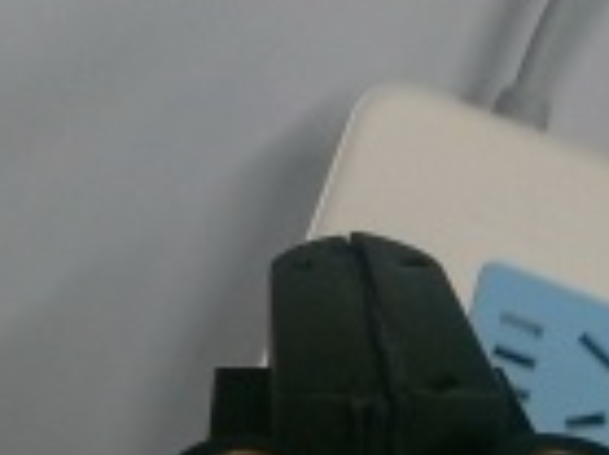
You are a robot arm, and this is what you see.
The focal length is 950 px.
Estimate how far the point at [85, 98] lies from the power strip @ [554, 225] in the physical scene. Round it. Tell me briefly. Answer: About 0.10 m.
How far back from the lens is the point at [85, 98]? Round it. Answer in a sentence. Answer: The camera is 0.21 m from the point at [85, 98].
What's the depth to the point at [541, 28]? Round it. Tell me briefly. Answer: About 0.24 m from the camera.
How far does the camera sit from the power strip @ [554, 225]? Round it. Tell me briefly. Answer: 0.18 m.
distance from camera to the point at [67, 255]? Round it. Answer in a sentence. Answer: The camera is 0.19 m from the point at [67, 255].
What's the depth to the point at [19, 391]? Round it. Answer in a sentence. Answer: The camera is 0.17 m from the point at [19, 391].
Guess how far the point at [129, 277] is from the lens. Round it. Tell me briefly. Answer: Depth: 0.19 m.
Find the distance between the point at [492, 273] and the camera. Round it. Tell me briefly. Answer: 0.17 m.
